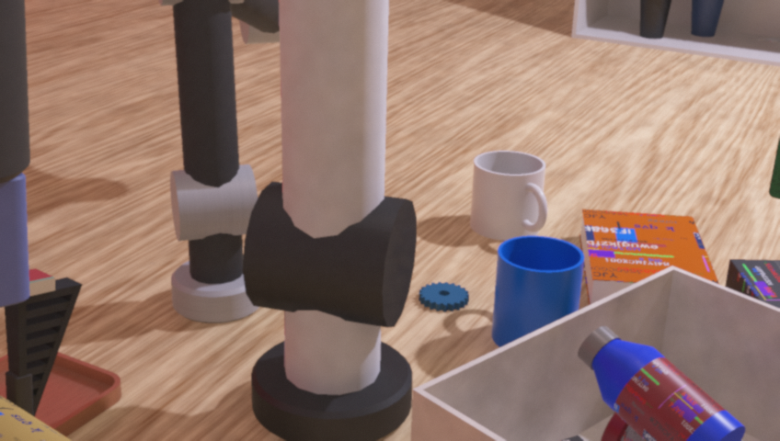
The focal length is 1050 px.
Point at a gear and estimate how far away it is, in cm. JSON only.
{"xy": [443, 297], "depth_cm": 106.4}
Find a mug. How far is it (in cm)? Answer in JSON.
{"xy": [534, 289], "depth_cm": 94.6}
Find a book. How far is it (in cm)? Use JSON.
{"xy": [637, 249], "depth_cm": 112.3}
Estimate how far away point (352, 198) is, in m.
0.780
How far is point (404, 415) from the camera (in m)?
0.863
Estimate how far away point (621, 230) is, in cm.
117.0
